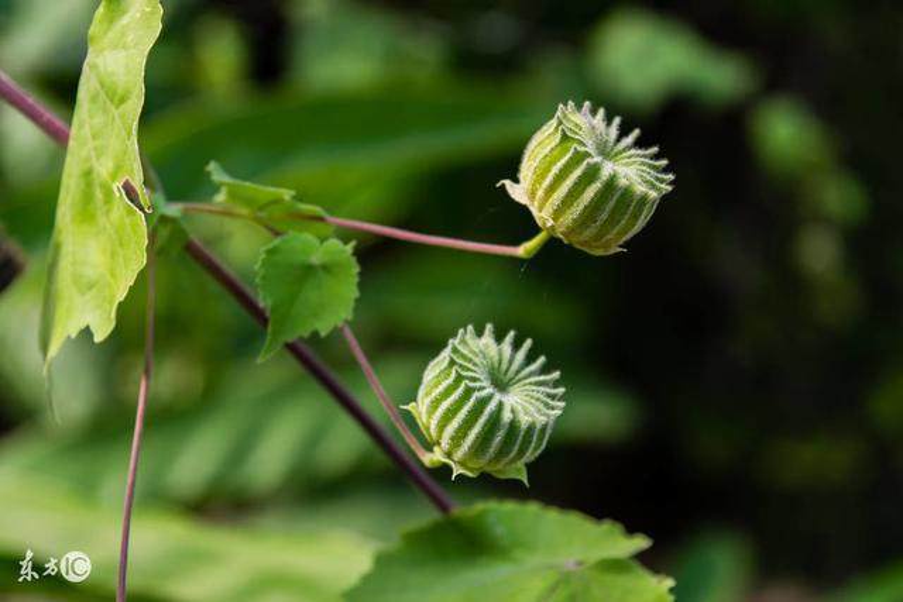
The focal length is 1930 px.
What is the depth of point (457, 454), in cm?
23.7
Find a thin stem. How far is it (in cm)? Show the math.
Pixel: (387, 231)
Edges: (172, 203), (539, 248)
Apparent span = sqrt((539 - 172)^2 + (248 - 203)^2) = 370 px
Physical span ≈ 4.7 cm
Distance from the camera = focal length * physical span / apparent span = 1930 * 4.7 / 370 = 24.5 cm
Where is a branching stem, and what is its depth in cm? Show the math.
Pixel: (323, 377)
Edges: (188, 241), (450, 509)
Apparent span = sqrt((450 - 188)^2 + (509 - 241)^2) = 375 px
Physical span ≈ 5.2 cm
Distance from the camera = focal length * physical span / apparent span = 1930 * 5.2 / 375 = 26.8 cm
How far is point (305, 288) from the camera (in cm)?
25.4
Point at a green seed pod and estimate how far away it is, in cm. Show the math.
Pixel: (589, 181)
Edges: (526, 145), (651, 215)
Apparent span = sqrt((651 - 526)^2 + (215 - 145)^2) = 143 px
Physical span ≈ 1.7 cm
Distance from the camera = focal length * physical span / apparent span = 1930 * 1.7 / 143 = 22.9 cm
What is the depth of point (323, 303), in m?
0.26
